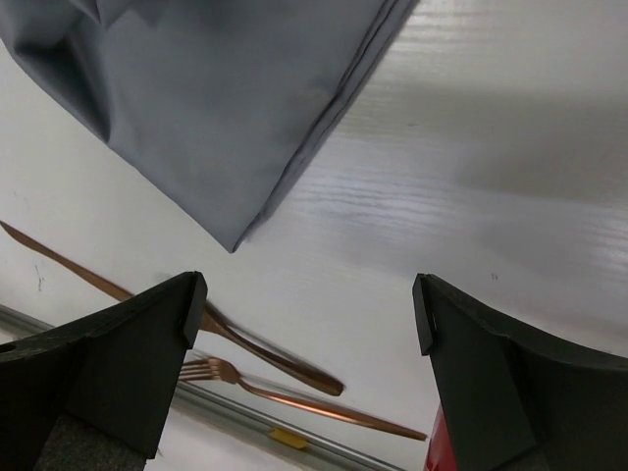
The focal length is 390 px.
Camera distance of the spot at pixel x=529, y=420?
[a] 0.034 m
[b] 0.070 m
b
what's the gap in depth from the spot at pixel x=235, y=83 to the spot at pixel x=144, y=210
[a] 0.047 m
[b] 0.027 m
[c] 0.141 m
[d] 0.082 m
d
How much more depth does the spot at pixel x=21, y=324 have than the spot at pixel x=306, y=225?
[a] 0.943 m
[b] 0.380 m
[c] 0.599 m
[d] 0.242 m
d
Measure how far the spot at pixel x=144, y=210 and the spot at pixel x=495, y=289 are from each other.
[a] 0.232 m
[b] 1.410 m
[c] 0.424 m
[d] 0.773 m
a
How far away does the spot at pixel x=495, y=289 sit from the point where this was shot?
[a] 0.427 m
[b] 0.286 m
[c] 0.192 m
c
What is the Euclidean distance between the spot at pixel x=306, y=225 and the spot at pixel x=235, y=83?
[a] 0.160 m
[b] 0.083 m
b
